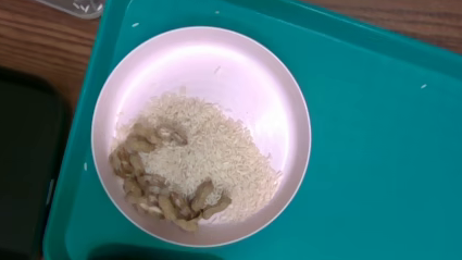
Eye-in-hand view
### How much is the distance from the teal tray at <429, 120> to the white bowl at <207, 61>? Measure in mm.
213 mm.

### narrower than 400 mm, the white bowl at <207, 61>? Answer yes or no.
Yes.

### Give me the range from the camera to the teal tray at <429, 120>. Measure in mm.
326 mm.

